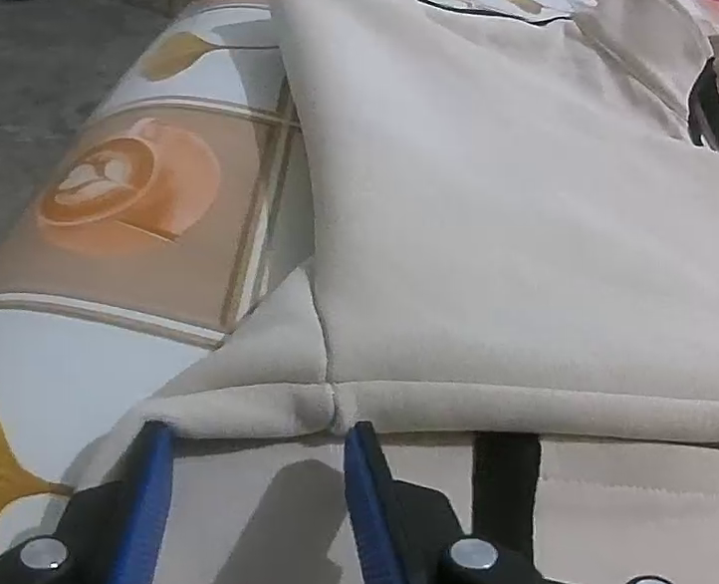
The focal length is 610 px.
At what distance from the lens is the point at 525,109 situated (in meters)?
0.242

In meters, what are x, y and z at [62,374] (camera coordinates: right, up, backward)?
(-0.070, -0.020, -0.132)

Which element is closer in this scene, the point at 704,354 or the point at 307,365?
the point at 307,365

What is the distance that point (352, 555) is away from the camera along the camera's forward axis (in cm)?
11.7

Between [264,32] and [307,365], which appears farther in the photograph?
[264,32]

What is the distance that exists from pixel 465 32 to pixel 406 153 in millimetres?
140

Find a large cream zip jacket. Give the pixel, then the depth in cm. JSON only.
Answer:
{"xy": [555, 215], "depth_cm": 20.2}

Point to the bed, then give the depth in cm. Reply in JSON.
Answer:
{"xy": [117, 185], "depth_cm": 17.7}

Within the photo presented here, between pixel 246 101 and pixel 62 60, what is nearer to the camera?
pixel 246 101

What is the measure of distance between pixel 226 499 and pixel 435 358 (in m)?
0.058

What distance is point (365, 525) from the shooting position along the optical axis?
0.307 feet

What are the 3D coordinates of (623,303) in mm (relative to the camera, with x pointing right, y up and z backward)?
(85, -4, -184)

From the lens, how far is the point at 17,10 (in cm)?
116.3

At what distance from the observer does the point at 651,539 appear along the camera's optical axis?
0.439 feet

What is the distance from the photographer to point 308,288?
0.151 metres

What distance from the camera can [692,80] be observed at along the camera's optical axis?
303 millimetres

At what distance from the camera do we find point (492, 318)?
0.519 ft

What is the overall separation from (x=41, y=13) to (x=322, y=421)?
1.426 m

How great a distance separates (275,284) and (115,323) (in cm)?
4.4
